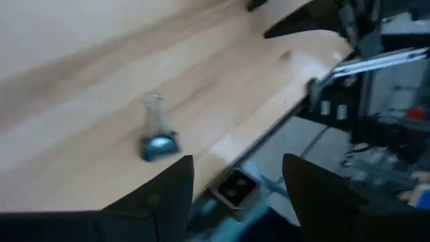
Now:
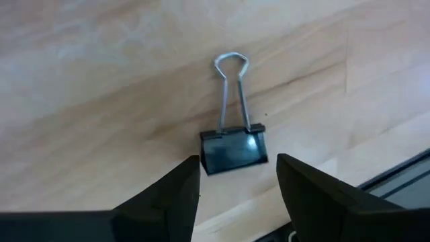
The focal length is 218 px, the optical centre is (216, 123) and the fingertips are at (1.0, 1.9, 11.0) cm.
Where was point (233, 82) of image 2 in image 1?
[155, 109]
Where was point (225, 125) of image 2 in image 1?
[155, 132]
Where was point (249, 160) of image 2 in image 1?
[171, 150]
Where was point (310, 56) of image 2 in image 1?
[195, 83]
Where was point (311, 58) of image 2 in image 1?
[196, 84]
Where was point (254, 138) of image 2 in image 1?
[171, 139]
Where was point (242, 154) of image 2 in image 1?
[166, 148]
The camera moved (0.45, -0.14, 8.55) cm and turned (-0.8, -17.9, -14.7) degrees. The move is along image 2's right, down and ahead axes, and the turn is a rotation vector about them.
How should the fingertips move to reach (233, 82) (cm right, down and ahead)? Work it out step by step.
Match in image 1: (155, 109)
Lens distortion: small
With the camera's turn undone = (155, 109) rotated by (0.8, 17.9, 14.7) degrees = (230, 100)
Parallax in y = 100 - 82 = 18 px
Pixels from centre = 100 - 123 = -23 px
Depth = (focal length * move down - pixels from centre * move ahead) / parallax = (218 * (-0.14) - (-23) * 8.55) / 18 = (-30.52 - (-196.65)) / 18 = 166.13 / 18 = 9.2 cm
Right of the camera = (x - centre x) * depth / focal length = (233 - 216) * 9.2 / 218 = 0.7 cm
Down from the camera = (y - centre y) * depth / focal length = (82 - 123) * 9.2 / 218 = -1.7 cm
From the fingertips = (right, down, depth) - fingertips = (0.7, -1.7, 9.2) - (1.0, 1.9, 11.0) = (-0.3, -3.6, -1.8) cm
Between the fingers? no
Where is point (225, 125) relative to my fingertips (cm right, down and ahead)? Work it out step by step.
Match in image 1: (155, 132)
Lens distortion: small
With the camera's turn undone = (155, 132) rotated by (0.8, 17.9, 14.7) degrees = (224, 122)
Parallax in y = 122 - 125 = -3 px, too small to triangulate
Depth by eye: about 10.9 cm
Right of the camera = (x - centre x) * depth / focal length = (225 - 216) * 10.9 / 218 = 0.5 cm
Down from the camera = (y - centre y) * depth / focal length = (125 - 123) * 10.9 / 218 = 0.1 cm
From the fingertips = (right, down, depth) - fingertips = (0.5, 0.1, 10.9) - (1.0, 1.9, 11.0) = (-0.5, -1.8, -0.1) cm
Between the fingers? maybe
